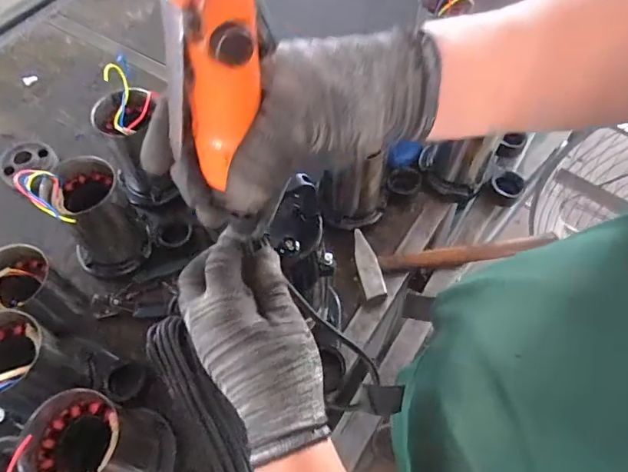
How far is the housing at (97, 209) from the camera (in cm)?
67.0
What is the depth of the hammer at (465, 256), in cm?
73.7
